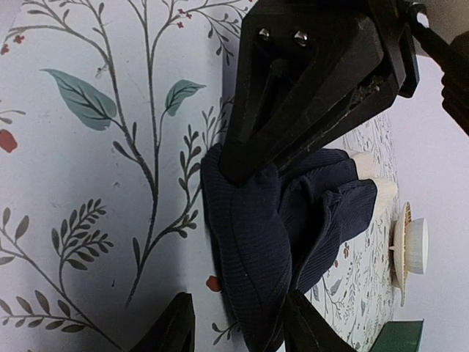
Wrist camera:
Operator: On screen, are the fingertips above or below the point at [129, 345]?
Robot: In the photo, the fingertips are above the point at [129, 345].
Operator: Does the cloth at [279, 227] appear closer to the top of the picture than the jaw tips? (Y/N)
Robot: Y.
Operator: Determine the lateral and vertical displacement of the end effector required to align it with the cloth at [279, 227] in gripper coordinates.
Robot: To line the gripper up with the cloth at [279, 227] in its own frame, it should move 17 millimetres to the right and 24 millimetres up.
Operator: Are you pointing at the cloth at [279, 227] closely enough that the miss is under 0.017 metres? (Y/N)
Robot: N
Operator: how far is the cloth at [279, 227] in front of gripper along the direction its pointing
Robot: The along-axis distance from the fingertips to the cloth at [279, 227] works out to 19 millimetres.
